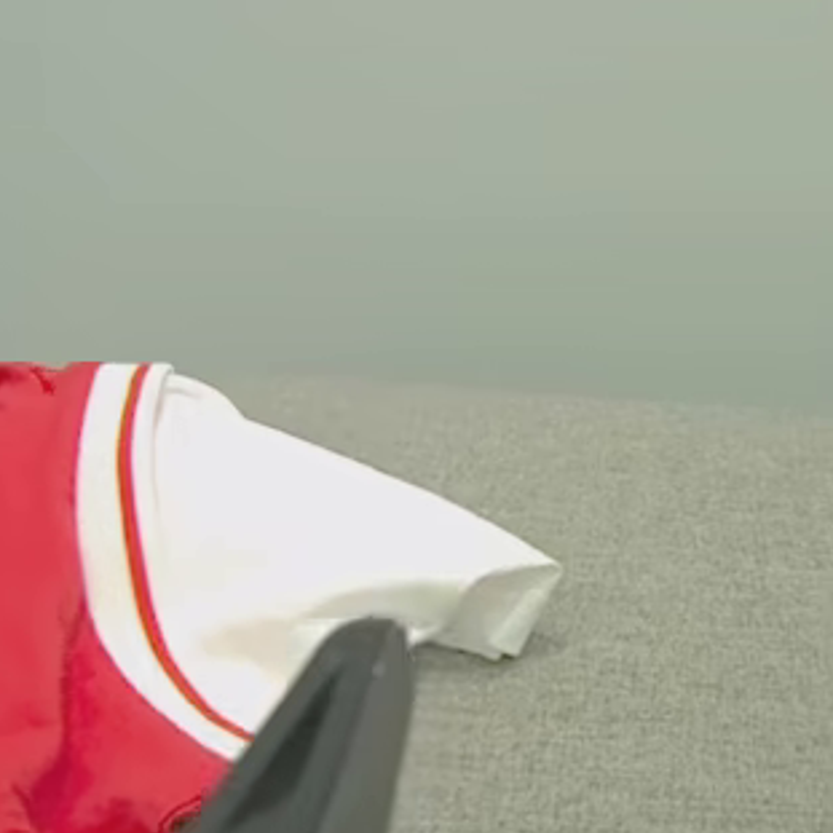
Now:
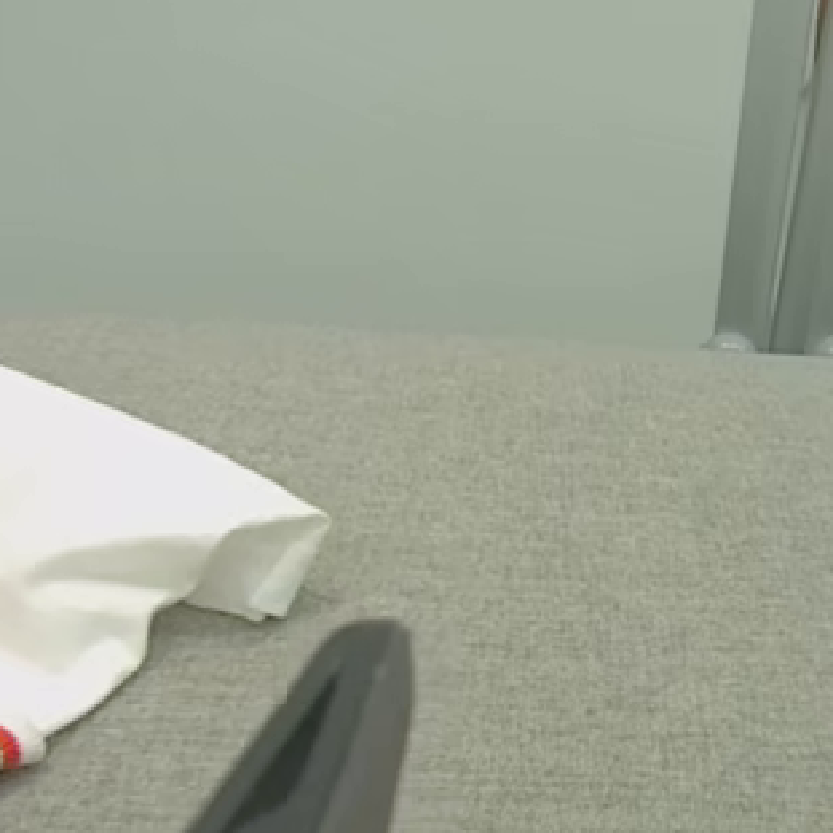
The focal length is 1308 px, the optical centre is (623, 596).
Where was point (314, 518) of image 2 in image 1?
[550, 567]
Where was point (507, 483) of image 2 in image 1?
[704, 539]
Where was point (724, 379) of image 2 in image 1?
out of view
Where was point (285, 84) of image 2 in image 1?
[461, 164]
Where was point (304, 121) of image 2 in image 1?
[476, 199]
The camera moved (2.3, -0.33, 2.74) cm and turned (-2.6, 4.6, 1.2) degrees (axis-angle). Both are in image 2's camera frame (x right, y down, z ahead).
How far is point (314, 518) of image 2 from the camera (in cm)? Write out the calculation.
Same point in image 1: (550, 567)
Lens distortion: small
With the camera's turn undone = (550, 567) rotated by (2.6, -4.6, -1.2) degrees = (442, 510)
Shift in x = 442 - 314 = 128 px
Pixels from centre = 442 - 623 = -181 px
Depth = (focal length * move right - pixels from centre * move ahead) / shift = (1308 * 2.3 - (-181) * 2.74) / 128 = (3008.4 - (-495.94)) / 128 = 3504.34 / 128 = 27.4 cm
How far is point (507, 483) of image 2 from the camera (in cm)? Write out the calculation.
Same point in image 1: (704, 539)
Lens distortion: small
With the camera's turn undone = (704, 539) rotated by (2.6, -4.6, -1.2) degrees = (597, 479)
Shift in x = 597 - 507 = 90 px
Pixels from centre = 597 - 623 = -26 px
Depth = (focal length * move right - pixels from centre * move ahead) / shift = (1308 * 2.3 - (-26) * 2.74) / 90 = (3008.4 - (-71.24)) / 90 = 3079.64 / 90 = 34.2 cm
